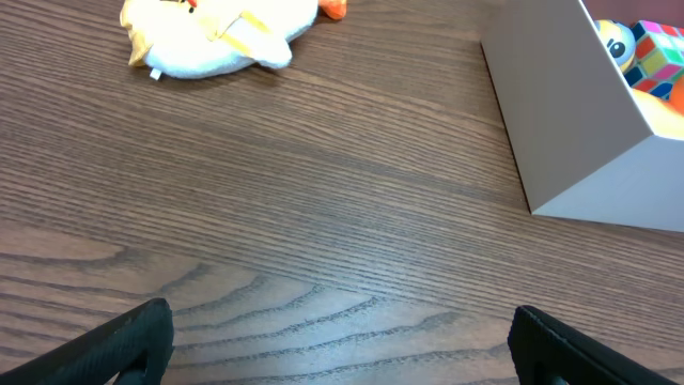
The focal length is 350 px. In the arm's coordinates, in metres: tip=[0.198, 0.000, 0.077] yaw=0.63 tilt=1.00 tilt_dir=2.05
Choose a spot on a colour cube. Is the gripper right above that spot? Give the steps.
Colour cube: at (656, 70)
Going straight down, the gripper lands at: (300, 349)
Gap right in the picture: about 0.285 m
Gap up in the picture: about 0.226 m
Picture right, in the arm's axes = (cos(yaw), sin(yaw)) = (cos(0.63), sin(0.63)) = (0.808, 0.589)
Picture up, in the arm's axes = (-sin(yaw), cos(yaw)) = (-0.589, 0.808)
Move = gap right * picture right + gap up * picture up = 0.285 * (0.808, 0.589) + 0.226 * (-0.589, 0.808) = (0.097, 0.350) m
New position = tip + move = (0.198, 0.000) + (0.097, 0.350) = (0.295, 0.350) m
Distance to move = sqrt(0.097^2 + 0.350^2) = 0.363 m
Lined up (within 0.02 m)? 0.363 >= 0.02, so no
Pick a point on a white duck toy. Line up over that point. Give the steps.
White duck toy: at (198, 37)
Going straight down, the gripper lands at: (300, 349)
Gap right in the picture: about -0.080 m
Gap up in the picture: about 0.171 m
Picture right, in the arm's axes = (cos(yaw), sin(yaw)) = (cos(0.63), sin(0.63)) = (0.808, 0.589)
Picture up, in the arm's axes = (-sin(yaw), cos(yaw)) = (-0.589, 0.808)
Move = gap right * picture right + gap up * picture up = -0.080 * (0.808, 0.589) + 0.171 * (-0.589, 0.808) = (-0.165, 0.091) m
New position = tip + move = (0.198, 0.000) + (-0.165, 0.091) = (0.033, 0.091) m
Distance to move = sqrt((-0.165)^2 + 0.091^2) = 0.188 m
Already lined up (within 0.02 m)? 0.188 >= 0.02, so no
